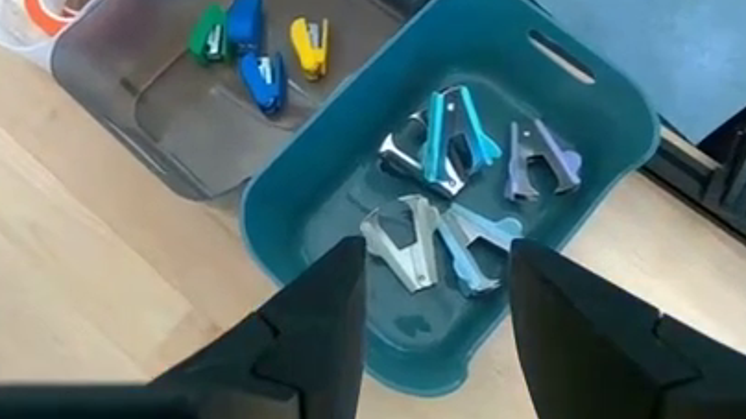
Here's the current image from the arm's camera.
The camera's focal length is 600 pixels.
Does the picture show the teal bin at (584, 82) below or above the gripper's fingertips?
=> Above.
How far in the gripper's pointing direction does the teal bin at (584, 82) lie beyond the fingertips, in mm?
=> 242 mm.
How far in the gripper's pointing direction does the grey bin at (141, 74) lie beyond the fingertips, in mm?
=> 305 mm.
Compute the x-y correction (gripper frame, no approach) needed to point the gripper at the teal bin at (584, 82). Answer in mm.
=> Right by 102 mm; down by 22 mm.
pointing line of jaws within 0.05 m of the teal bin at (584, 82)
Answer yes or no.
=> No.
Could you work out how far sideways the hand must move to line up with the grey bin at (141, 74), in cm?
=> Left by 18 cm.
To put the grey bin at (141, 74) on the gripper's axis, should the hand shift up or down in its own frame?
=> Down.
